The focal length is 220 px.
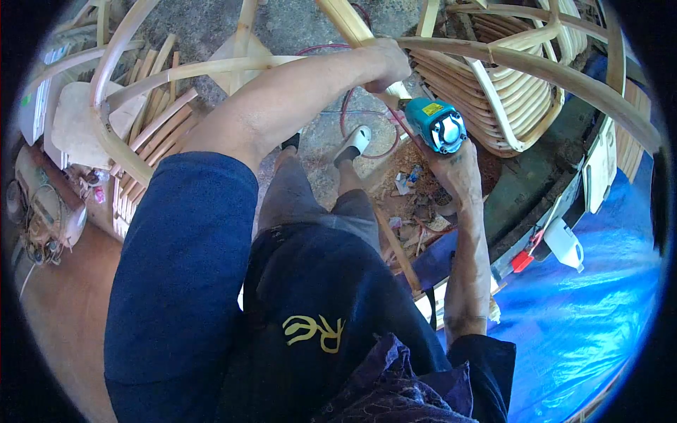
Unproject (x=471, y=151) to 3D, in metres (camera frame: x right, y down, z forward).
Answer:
(0.207, -0.079, 0.275)

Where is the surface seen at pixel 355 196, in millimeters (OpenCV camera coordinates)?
(79, -25, 839)

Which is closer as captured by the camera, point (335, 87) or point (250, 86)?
point (250, 86)

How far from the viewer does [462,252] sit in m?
0.29

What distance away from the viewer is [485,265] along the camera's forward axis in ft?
0.92

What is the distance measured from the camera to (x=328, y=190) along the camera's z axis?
1326 mm

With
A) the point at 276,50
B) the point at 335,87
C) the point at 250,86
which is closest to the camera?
the point at 250,86

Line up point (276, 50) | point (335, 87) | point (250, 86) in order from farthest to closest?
point (276, 50) → point (335, 87) → point (250, 86)

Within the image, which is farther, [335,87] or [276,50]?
[276,50]

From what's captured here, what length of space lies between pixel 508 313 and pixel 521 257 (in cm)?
66.6

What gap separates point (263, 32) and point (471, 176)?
3.236 feet

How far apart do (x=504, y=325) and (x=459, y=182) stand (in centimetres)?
156.5

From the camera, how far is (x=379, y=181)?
4.433 feet

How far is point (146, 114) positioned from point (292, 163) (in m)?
0.85

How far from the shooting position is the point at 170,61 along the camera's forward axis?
63.5 cm

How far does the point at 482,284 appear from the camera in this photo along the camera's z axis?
273 millimetres

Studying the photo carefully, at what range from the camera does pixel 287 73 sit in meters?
0.18

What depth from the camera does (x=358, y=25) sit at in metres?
0.27

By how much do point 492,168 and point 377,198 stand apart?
77.7 cm

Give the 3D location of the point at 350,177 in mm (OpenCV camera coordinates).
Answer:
(67, -111, 940)

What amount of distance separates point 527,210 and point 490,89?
50.8 cm

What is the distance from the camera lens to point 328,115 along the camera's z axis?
103.4cm
